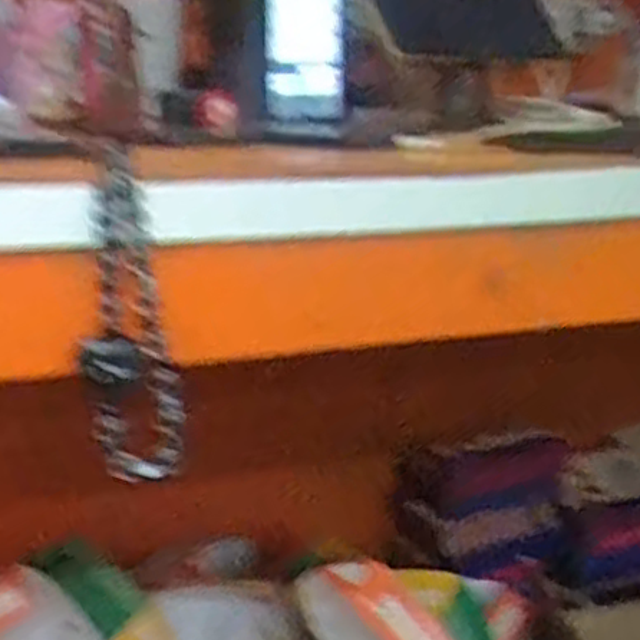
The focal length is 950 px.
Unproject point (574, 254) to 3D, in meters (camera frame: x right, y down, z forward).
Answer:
(0.109, -0.028, 0.404)

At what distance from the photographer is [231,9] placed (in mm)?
960

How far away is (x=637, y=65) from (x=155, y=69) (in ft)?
1.856

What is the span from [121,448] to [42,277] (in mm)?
72

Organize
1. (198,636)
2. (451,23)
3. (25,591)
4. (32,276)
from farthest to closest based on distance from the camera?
(451,23) > (198,636) > (25,591) > (32,276)

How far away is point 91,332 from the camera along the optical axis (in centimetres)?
35.8

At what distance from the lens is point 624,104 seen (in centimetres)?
119.4

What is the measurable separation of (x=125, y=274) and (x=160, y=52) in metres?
0.737

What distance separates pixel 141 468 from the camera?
0.369m

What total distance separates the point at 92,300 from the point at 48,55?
575mm

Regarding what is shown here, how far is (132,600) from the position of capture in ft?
2.309

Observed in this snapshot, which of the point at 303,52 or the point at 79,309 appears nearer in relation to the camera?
the point at 79,309

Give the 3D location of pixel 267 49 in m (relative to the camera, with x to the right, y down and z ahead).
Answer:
(-0.054, -0.278, 0.990)

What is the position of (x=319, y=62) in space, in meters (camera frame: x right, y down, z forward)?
(-0.001, -0.263, 0.981)

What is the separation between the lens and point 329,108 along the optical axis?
3.190 feet

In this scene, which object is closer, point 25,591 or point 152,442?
point 152,442

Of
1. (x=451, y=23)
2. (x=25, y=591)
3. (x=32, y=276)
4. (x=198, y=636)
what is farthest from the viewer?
(x=451, y=23)

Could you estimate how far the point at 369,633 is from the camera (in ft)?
2.251

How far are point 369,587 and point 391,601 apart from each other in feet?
0.060

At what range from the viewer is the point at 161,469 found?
14.59 inches

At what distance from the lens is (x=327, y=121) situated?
0.970 metres

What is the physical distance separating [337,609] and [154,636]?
139 millimetres
